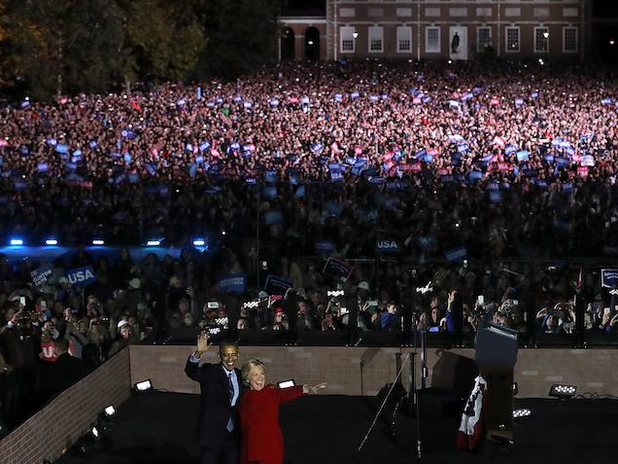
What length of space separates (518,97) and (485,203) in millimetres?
29032

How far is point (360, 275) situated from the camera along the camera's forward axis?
2395 cm

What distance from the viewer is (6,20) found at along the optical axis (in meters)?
65.1

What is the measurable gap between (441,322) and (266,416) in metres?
6.89

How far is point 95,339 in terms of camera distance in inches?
739

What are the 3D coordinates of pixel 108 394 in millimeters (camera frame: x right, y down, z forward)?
(-2252, 1822, 17145)

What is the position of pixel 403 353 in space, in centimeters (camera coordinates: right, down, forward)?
(109, 139, 1746)

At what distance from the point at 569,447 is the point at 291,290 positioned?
4990 mm

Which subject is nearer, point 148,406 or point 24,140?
point 148,406

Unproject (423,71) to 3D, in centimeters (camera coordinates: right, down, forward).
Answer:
(538, -755, 7184)

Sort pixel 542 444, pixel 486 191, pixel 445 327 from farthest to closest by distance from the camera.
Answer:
pixel 486 191, pixel 445 327, pixel 542 444

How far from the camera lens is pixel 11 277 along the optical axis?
24.9 meters

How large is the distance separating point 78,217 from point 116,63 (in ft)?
117

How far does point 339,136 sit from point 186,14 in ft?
129

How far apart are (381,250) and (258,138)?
1821cm

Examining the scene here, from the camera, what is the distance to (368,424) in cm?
1656

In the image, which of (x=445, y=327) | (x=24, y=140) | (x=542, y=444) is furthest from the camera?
(x=24, y=140)

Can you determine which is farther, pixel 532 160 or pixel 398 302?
pixel 532 160

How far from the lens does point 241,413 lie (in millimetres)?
12429

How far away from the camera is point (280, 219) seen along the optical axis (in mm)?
28396

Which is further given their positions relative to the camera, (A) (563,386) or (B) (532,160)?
(B) (532,160)

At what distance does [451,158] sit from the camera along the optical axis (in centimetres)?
3810

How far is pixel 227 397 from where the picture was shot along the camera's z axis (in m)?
12.6
